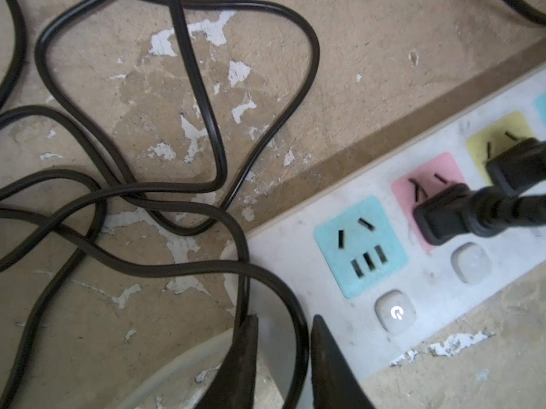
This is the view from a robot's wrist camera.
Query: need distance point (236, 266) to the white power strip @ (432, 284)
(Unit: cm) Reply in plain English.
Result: Looks like 8.9 cm.
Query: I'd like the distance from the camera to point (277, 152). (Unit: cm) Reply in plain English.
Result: That's 13.8 cm.
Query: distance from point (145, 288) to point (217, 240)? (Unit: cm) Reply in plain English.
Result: About 4.7 cm.
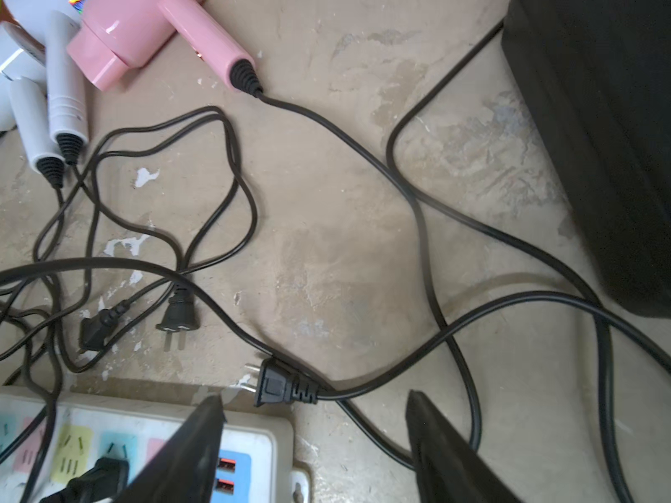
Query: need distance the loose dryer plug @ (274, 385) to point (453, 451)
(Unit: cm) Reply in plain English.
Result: Looks like 13.5 cm.
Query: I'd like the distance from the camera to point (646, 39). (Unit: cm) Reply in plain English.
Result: That's 12.9 cm.
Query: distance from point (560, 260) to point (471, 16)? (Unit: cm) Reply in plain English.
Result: About 18.4 cm.
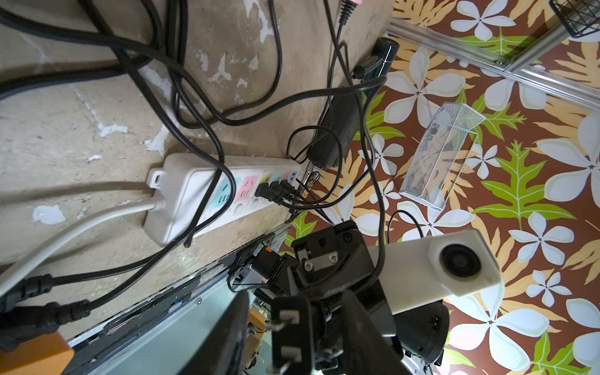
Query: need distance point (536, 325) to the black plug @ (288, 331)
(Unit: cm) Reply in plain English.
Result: Looks like 93.3 cm.
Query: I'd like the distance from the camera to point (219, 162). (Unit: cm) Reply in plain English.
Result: That's 18.5 cm.
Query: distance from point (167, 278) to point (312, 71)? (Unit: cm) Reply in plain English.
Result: About 35.3 cm.
